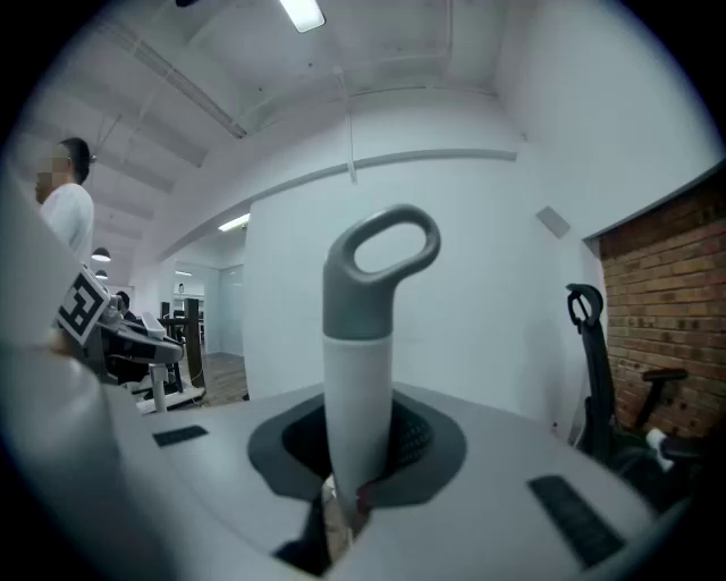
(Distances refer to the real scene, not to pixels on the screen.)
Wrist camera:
1. Point (353,174) and point (279,301): distance?
~104.4 centimetres
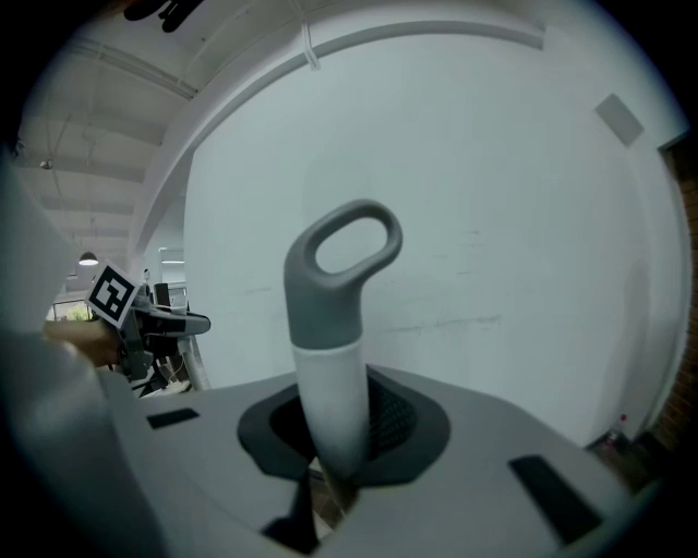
2. Point (278,196) and point (478,198): distance?
~56.4 centimetres
